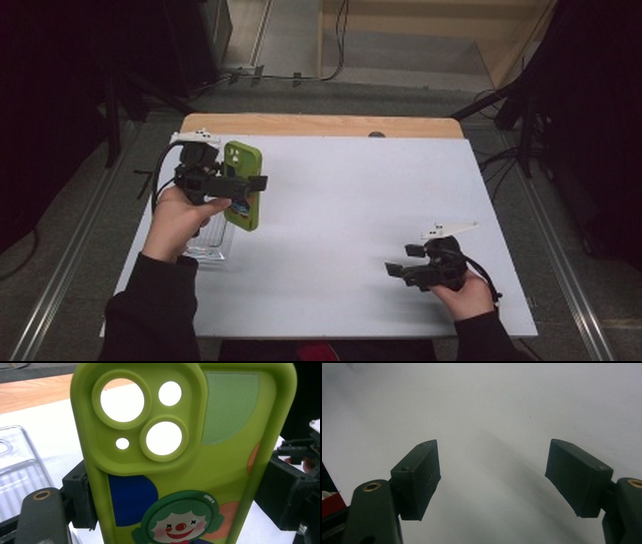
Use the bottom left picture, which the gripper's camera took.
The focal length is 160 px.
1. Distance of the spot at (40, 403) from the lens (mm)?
332 millimetres
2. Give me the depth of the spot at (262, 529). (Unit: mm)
318 millimetres
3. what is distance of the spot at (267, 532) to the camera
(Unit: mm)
317 millimetres
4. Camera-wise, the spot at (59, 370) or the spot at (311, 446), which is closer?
the spot at (311, 446)
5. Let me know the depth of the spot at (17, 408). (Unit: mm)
309 millimetres
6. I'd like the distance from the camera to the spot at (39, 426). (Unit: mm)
288 millimetres
